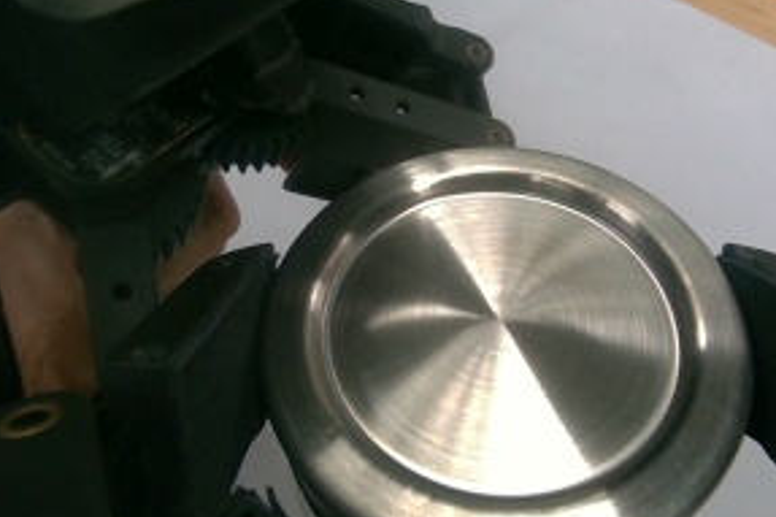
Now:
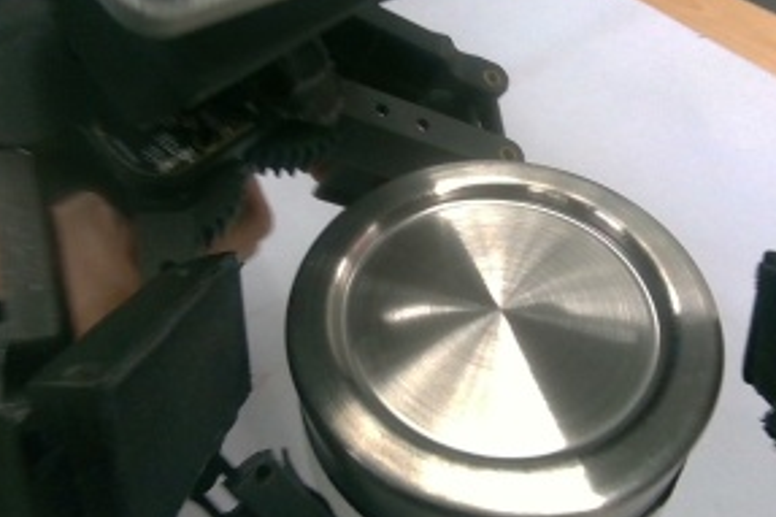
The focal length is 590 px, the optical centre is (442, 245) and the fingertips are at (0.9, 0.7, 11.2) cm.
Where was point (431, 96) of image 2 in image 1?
[410, 74]
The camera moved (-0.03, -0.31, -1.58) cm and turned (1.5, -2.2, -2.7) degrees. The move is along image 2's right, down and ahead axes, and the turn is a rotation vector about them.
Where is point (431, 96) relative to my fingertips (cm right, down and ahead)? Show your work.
Match in image 1: (410, 74)
Lens distortion: small
With the camera's turn undone = (410, 74) rotated by (-1.5, 2.2, 2.7) degrees = (440, 90)
Disparity in x = 440 − 431 = 9 px, too small to triangulate
Depth by eye ≈ 17.8 cm
Right of the camera = (x − centre x) × depth / focal length = (431 − 442) × 17.8 / 590 = -0.3 cm
Down from the camera = (y − centre y) × depth / focal length = (96 − 245) × 17.8 / 590 = -4.5 cm
From the fingertips = (right, down, depth) − fingertips = (-0.3, -4.5, 17.8) − (0.9, 0.7, 11.2) = (-1.2, -5.2, 6.6) cm
Between the fingers? no
